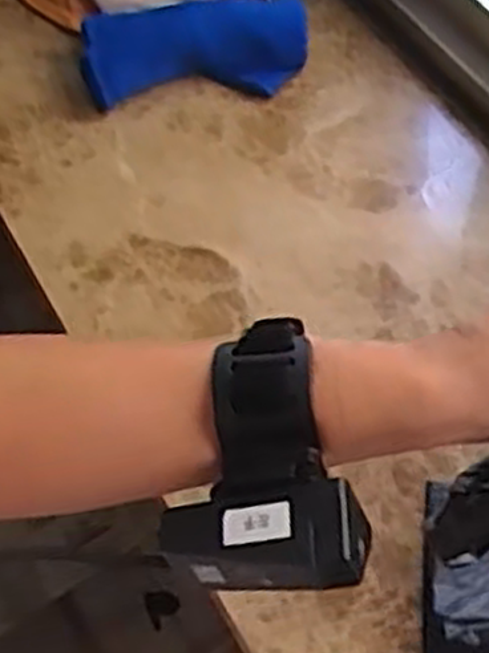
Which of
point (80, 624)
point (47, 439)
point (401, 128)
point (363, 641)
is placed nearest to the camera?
point (47, 439)

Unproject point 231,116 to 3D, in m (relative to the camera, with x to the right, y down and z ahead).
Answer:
(-0.007, -0.135, 0.651)

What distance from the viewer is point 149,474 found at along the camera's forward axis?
1.270 feet

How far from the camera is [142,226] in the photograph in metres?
0.62

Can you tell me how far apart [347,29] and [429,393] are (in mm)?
390

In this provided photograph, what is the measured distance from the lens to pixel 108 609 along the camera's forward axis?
4.534ft

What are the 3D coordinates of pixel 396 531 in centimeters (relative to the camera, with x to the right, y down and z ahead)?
(7.4, 9.9, 49.7)

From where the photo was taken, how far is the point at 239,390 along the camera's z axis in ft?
1.21

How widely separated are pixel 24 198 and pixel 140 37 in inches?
4.83

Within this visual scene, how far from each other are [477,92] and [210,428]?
1.160ft

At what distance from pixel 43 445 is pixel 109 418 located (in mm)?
26

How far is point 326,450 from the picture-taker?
374 millimetres

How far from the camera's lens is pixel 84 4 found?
702mm

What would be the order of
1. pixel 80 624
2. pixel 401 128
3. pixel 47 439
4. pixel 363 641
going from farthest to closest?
pixel 80 624
pixel 401 128
pixel 363 641
pixel 47 439

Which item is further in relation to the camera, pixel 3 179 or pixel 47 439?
pixel 3 179

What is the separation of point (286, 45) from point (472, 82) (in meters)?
0.12

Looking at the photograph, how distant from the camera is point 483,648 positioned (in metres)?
0.43

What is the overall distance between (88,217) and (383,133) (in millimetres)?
186

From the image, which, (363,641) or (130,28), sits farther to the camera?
(130,28)

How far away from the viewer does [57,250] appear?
0.62m

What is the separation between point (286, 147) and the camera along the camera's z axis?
629 mm

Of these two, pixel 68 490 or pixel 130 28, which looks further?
pixel 130 28

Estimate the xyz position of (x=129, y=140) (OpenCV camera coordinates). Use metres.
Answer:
(-0.070, -0.117, 0.648)
